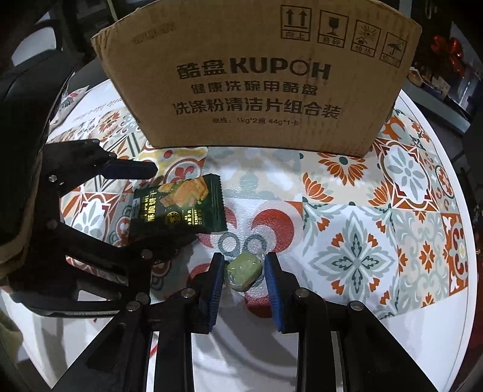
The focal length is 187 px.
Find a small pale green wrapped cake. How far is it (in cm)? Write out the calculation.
Position in the image: (245, 270)
Edge pixels: (231, 261), (255, 281)
Size in the image = sqrt((255 - 231)**2 + (281 - 261)**2) = 31 px
True size ~ 2.1 cm
Depth = focal length * true size / size in the image = 187 * 2.1 / 31 = 12.7 cm
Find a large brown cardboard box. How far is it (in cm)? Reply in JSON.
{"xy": [259, 82], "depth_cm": 10.5}
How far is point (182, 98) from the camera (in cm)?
12.1
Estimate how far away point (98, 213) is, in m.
0.164
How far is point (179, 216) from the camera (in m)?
0.140
